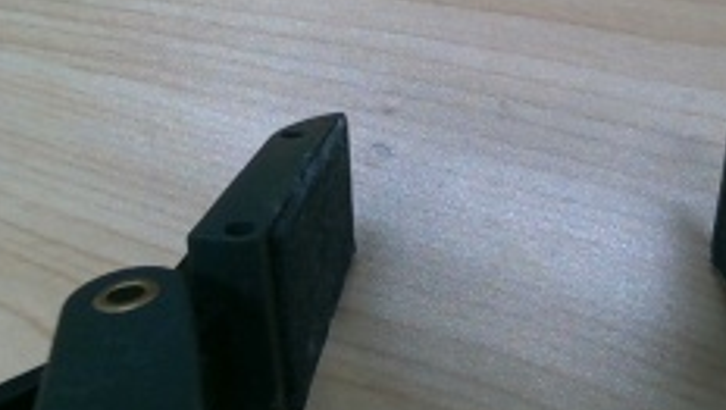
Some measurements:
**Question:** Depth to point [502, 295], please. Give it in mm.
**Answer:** 102

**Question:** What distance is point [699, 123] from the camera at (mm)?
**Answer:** 108

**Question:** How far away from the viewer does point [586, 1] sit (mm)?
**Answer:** 122

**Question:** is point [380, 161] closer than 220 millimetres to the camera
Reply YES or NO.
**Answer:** YES

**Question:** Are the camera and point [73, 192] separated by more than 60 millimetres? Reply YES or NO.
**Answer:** YES

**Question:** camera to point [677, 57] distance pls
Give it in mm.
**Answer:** 114

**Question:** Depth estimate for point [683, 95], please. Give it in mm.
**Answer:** 111

